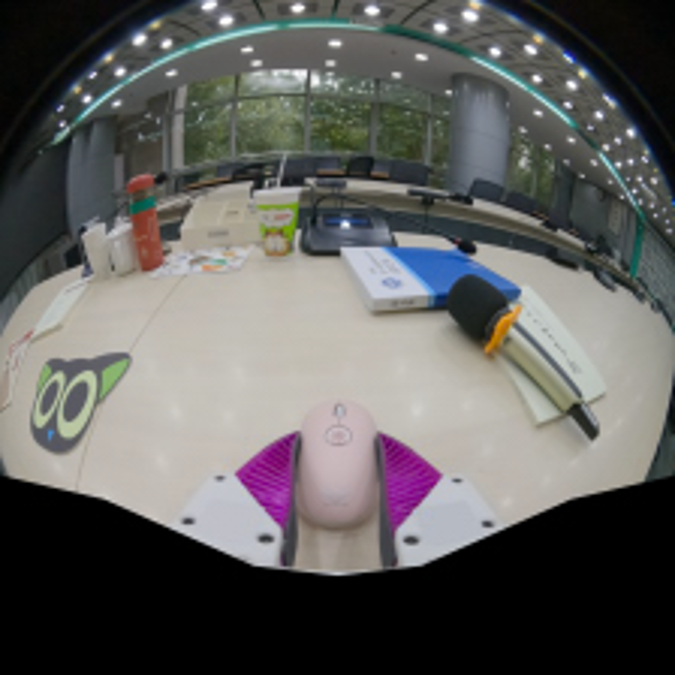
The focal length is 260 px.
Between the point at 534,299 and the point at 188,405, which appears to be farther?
the point at 534,299

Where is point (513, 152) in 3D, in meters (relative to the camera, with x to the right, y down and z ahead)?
(3.574, -3.751, 3.320)

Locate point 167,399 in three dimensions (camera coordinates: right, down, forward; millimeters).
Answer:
(-170, 62, 218)

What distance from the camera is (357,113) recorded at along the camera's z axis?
3.56 m

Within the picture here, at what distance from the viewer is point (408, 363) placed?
279 millimetres

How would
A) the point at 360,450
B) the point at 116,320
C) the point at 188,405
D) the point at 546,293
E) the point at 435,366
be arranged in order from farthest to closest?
the point at 546,293, the point at 116,320, the point at 435,366, the point at 188,405, the point at 360,450

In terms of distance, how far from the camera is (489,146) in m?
2.50

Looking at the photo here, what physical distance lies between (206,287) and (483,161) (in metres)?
4.04

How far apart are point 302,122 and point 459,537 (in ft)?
17.48

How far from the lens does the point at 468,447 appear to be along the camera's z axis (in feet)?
0.65

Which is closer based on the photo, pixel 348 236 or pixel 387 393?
pixel 387 393

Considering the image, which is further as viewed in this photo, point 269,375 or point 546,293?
point 546,293

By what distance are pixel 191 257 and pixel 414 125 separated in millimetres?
5492

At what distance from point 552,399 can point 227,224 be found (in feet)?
2.19

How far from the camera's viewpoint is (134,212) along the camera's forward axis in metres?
0.38

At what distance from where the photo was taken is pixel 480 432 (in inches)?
8.21

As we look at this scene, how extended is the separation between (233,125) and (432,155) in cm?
392.1

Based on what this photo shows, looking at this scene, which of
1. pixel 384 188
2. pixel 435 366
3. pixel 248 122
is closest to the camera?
pixel 435 366

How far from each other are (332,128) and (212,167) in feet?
7.68

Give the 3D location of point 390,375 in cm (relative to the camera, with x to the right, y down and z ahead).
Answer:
(5.4, 3.9, 26.5)

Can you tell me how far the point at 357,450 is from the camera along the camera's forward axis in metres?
0.14

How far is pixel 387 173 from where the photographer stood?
10.246 ft

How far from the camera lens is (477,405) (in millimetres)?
234
